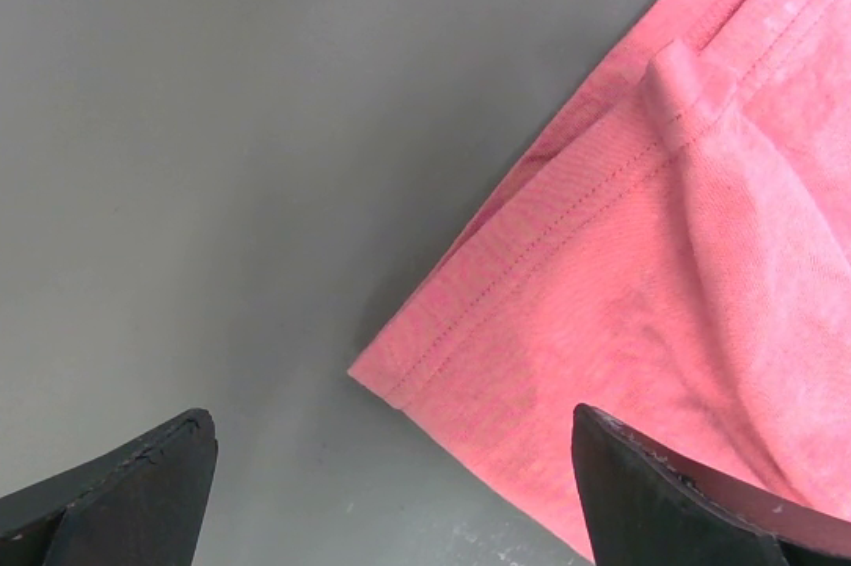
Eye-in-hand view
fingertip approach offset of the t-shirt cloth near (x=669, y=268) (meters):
0.048
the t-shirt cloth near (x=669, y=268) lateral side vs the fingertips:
right
